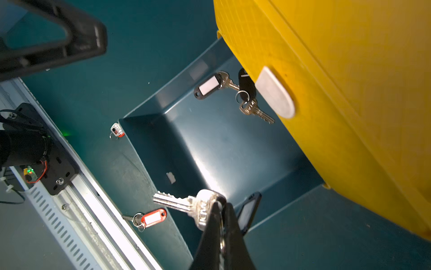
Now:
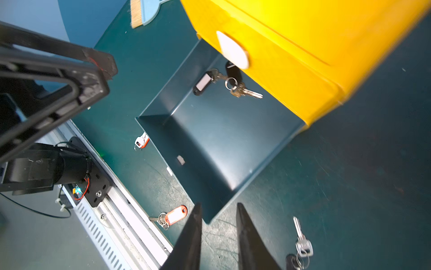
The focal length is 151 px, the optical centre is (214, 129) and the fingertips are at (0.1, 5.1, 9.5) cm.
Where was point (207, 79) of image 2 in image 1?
[213, 83]
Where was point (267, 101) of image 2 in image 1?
[278, 129]
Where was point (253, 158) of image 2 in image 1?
[251, 186]
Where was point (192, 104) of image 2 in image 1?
[191, 108]
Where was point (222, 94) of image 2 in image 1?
[228, 106]
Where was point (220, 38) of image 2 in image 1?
[263, 72]
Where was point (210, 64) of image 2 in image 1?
[220, 65]
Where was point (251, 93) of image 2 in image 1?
[262, 115]
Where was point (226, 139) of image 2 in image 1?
[225, 160]
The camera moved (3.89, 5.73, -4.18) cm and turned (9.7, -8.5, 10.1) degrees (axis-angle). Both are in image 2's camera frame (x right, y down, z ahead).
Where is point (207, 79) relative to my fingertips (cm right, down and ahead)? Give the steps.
In image 1: (213, 83)
Lens distortion: small
Without the rotation = (213, 83) rotated by (-9.7, 8.5, -10.1) degrees = (229, 108)
Disparity in y = 108 - 79 = 29 px
Pixels from centre = 108 - 129 = -21 px
Depth = (focal length · move down - pixels from centre · move ahead) / disparity = (151 · 5.73 - (-21) · (-4.18)) / 29 = (865.23 - 87.78) / 29 = 777.45 / 29 = 26.8 cm
Right of the camera ≈ -1.3 cm
Down from the camera ≈ -8.3 cm
Offset = (right, down, depth) - fingertips = (-1.3, -8.3, 26.8) - (0.1, 5.1, 9.5) = (-1.4, -13.4, 17.3) cm
Between the fingers? no
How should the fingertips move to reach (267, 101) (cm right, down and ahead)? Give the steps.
In image 1: (278, 129)
Lens distortion: small
Without the rotation = (278, 129) rotated by (-9.7, 8.5, -10.1) degrees = (308, 141)
Disparity in x = 308 - 267 = 41 px
Pixels from centre = 308 - 214 = 94 px
Depth = (focal length · move right - pixels from centre · move ahead) / disparity = (151 · 3.89 - 94 · (-4.18)) / 41 = (587.39 - (-392.92)) / 41 = 980.31 / 41 = 23.9 cm
Right of the camera ≈ 8.3 cm
Down from the camera ≈ -4.2 cm
Offset = (right, down, depth) - fingertips = (8.3, -4.2, 23.9) - (0.1, 5.1, 9.5) = (8.2, -9.3, 14.4) cm
Between the fingers? no
